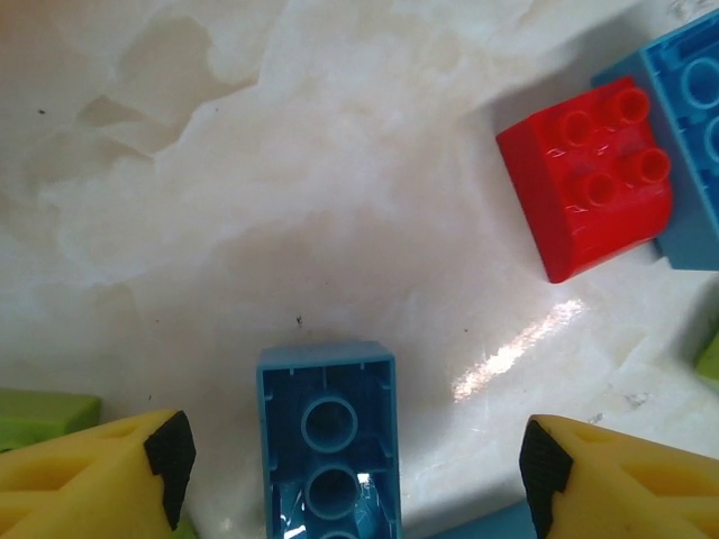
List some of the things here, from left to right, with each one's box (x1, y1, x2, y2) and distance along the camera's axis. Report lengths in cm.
1. green toy brick: [0, 389, 101, 453]; 9.6 cm
2. blue toy brick: [257, 341, 402, 539]; 11.0 cm
3. red toy brick: [497, 77, 673, 283]; 11.1 cm
4. blue toy brick: [592, 10, 719, 271]; 11.5 cm
5. green toy brick: [695, 334, 719, 391]; 13.5 cm

